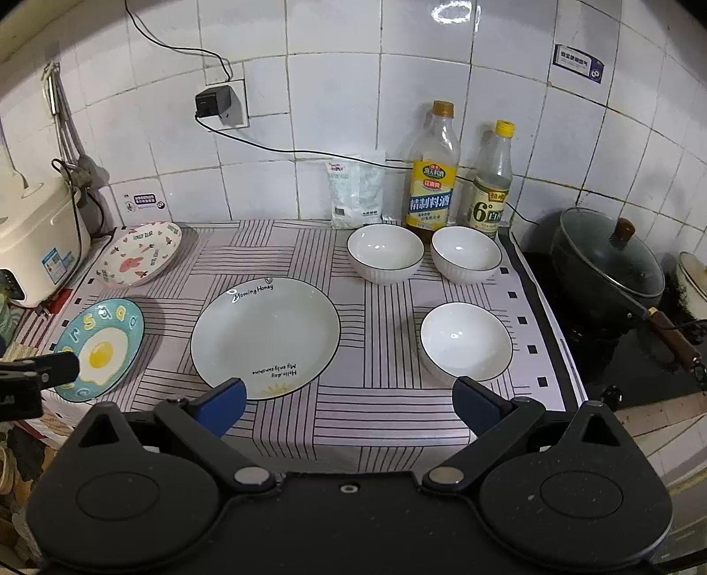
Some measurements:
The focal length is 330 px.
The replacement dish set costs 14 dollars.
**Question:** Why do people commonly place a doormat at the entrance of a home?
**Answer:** A doormat allows people to wipe dirt and moisture from their shoes before entering.

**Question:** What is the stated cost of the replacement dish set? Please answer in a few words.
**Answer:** 14 dollars

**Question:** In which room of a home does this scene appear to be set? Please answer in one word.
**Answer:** Kitchen

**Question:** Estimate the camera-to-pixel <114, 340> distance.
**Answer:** ~0.453 metres

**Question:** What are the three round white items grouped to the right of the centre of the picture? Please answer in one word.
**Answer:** Bowls

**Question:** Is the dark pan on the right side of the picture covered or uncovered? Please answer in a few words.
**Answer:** Covered with a lid

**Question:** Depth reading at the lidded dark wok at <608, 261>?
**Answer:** ~0.540 metres

